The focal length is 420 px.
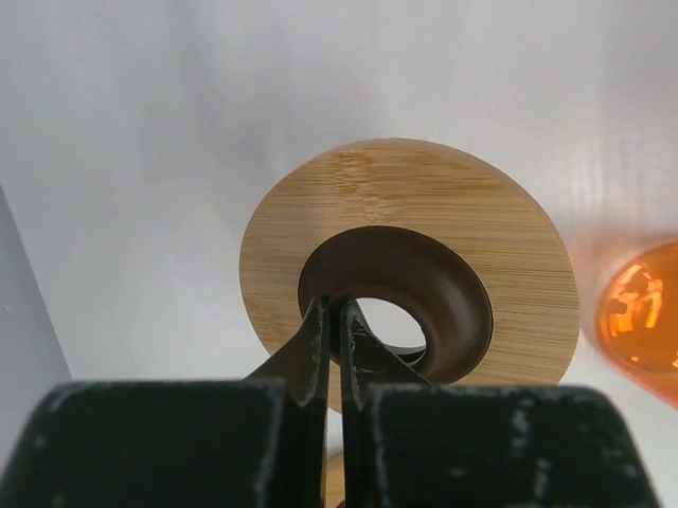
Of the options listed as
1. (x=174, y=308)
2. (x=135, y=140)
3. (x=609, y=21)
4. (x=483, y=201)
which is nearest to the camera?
(x=483, y=201)

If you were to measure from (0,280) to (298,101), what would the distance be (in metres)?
0.24

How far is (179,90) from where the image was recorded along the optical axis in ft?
0.75

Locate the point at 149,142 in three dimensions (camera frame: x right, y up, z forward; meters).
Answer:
(-0.112, 0.067, 0.239)

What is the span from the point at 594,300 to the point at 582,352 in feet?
0.11

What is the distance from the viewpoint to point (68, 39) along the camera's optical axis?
0.746 ft

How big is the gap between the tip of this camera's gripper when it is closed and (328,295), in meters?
0.01

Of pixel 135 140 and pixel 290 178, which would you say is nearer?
pixel 290 178

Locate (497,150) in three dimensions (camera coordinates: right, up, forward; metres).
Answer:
(0.083, 0.057, 0.221)

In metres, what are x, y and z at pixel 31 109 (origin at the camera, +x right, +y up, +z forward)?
(-0.183, 0.087, 0.240)

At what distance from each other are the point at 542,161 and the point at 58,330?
325 millimetres

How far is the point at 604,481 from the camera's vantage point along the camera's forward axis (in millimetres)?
29

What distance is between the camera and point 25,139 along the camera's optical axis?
0.25 m

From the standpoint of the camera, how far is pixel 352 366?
0.09 meters

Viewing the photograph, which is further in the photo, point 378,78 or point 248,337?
point 248,337

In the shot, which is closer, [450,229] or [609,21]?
[450,229]

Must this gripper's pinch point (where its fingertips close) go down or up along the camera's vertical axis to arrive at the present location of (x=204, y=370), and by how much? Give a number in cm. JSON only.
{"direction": "down", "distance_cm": 5.9}

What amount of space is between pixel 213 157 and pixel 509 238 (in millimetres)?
177

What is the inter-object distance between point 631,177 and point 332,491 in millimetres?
224

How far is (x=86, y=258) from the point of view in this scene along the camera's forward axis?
264mm

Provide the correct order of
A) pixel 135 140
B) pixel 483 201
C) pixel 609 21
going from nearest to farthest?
pixel 483 201, pixel 609 21, pixel 135 140

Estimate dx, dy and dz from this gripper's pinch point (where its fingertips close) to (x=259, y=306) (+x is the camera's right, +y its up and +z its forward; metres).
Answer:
(-0.030, -0.001, 0.008)

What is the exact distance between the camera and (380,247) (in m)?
0.13

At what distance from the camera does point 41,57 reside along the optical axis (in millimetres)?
231

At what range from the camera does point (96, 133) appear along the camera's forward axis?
0.789 ft

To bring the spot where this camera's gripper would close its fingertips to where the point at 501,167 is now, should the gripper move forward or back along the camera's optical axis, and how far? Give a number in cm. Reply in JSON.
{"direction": "forward", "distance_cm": 7.4}

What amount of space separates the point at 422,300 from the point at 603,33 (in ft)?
0.57
